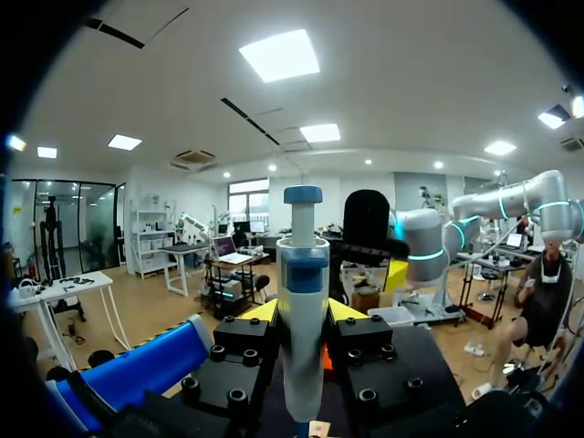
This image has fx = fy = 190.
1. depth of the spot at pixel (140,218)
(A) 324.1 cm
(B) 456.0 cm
A
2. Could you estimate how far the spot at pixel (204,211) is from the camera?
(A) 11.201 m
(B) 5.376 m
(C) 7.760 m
B
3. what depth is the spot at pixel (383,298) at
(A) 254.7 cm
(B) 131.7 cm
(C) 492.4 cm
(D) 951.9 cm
A
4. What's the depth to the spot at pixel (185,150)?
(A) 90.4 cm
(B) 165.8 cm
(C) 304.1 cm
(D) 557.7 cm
C
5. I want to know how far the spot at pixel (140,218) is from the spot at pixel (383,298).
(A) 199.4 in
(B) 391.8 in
A
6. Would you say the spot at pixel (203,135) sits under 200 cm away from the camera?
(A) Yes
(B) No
B
